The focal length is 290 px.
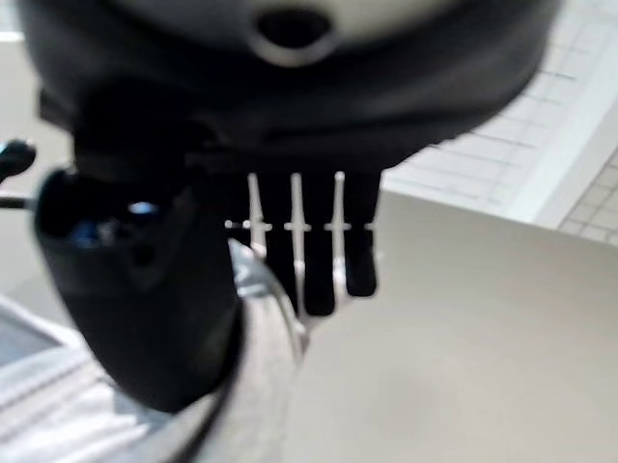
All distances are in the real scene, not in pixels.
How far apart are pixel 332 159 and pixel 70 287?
0.210ft

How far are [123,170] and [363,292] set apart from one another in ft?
0.329

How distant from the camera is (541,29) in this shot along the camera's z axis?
0.146 feet

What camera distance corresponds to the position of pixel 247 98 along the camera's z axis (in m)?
0.049

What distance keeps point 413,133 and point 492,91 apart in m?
0.015

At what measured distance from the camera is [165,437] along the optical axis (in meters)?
0.076

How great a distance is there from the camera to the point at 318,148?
0.206ft

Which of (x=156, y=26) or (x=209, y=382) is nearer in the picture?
(x=156, y=26)

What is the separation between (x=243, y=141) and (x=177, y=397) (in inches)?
2.79

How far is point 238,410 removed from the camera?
0.267 ft

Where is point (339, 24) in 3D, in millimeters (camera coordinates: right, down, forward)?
(5, -32, 43)

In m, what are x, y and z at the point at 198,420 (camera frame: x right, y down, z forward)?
(-0.029, 0.048, 0.078)

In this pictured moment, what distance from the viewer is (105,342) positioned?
6.6 cm

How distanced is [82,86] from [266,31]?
31 mm

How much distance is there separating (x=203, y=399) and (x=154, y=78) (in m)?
0.078

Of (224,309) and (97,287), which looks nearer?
(97,287)

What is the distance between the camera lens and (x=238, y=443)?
8.3cm

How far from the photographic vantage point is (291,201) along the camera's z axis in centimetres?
11.9

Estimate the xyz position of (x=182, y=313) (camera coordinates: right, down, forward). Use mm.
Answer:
(-29, 17, 67)

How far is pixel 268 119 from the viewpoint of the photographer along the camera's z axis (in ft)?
0.171

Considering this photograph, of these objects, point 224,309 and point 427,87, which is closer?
point 427,87
